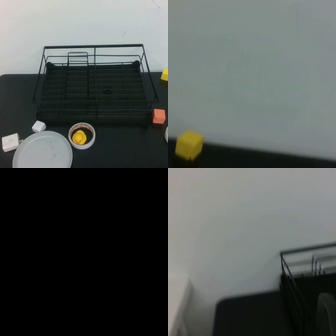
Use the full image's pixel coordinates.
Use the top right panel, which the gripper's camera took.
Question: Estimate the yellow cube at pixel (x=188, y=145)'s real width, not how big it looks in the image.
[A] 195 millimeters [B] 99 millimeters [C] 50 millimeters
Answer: C

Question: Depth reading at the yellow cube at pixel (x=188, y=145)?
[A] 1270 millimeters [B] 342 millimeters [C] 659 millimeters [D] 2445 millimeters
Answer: C

